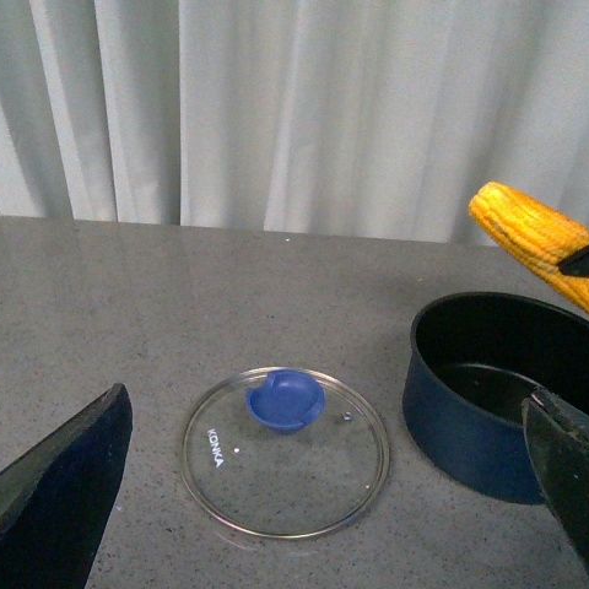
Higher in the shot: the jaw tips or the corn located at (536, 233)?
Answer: the corn located at (536, 233)
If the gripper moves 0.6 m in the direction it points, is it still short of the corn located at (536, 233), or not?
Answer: no
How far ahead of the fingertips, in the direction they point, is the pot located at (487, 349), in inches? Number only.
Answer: 12.0
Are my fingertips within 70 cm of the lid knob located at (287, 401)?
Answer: yes
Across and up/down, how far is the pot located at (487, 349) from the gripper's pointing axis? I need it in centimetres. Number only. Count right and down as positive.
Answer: 19.4, 20.5
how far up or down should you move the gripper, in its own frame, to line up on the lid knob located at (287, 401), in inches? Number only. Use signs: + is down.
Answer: 7.3
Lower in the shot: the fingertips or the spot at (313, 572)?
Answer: the spot at (313, 572)
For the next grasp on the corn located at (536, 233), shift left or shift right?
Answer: right
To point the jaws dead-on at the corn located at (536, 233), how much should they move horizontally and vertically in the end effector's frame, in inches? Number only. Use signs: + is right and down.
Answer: 7.3, 2.7
